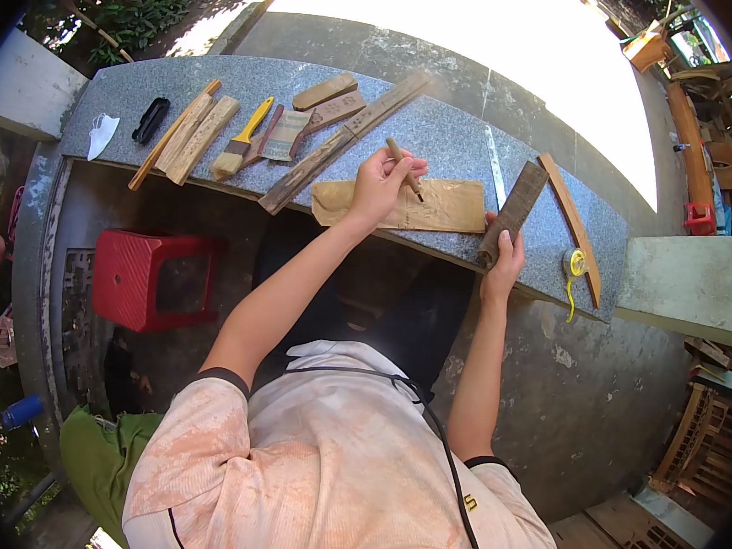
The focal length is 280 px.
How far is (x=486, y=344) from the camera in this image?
0.442 metres

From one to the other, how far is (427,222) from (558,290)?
36.1 centimetres

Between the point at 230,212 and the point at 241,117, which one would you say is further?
the point at 230,212

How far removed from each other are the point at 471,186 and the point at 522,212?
0.125 meters

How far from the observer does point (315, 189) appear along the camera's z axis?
460mm

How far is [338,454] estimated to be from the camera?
242 mm

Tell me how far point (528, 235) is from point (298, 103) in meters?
0.529

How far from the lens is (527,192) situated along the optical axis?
0.388 metres

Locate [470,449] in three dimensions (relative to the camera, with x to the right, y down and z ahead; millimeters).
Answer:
(173, 286, 372)

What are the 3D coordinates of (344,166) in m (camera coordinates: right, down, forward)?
(-0.038, -0.194, 0.479)

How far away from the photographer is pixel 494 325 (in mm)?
443

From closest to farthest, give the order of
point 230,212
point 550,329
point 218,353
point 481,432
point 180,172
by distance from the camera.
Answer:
1. point 218,353
2. point 481,432
3. point 180,172
4. point 230,212
5. point 550,329

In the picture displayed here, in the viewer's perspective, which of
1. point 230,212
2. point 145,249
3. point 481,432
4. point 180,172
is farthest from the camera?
point 230,212

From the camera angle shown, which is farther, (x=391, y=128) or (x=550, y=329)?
(x=550, y=329)

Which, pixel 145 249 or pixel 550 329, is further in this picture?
pixel 550 329

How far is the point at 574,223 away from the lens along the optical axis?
1.724ft

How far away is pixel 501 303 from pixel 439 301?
18.6 centimetres

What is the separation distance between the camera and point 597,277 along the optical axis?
1.761ft

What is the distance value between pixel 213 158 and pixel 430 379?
0.641 m

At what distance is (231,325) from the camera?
0.341 metres

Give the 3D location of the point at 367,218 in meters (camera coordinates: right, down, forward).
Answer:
(0.003, -0.078, 0.391)

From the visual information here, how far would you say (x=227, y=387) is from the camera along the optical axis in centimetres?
26.3

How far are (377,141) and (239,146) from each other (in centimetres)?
25.2
